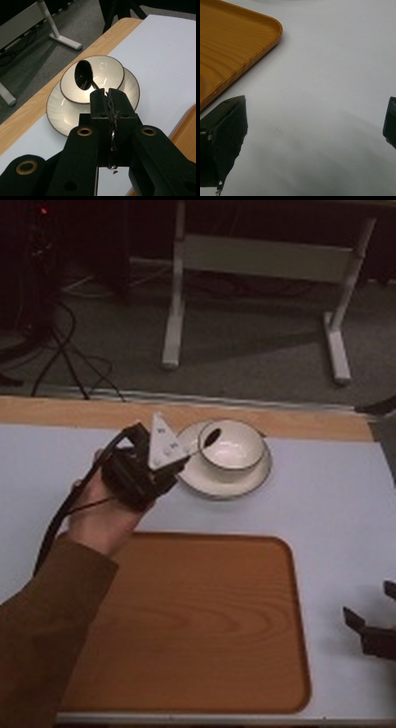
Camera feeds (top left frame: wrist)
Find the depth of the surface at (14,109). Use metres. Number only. 1.354
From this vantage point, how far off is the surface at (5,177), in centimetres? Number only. 5.2
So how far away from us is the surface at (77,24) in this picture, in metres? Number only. 1.937
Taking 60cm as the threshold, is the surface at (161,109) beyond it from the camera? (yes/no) No
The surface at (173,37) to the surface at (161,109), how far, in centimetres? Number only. 20.8
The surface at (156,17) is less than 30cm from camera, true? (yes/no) No
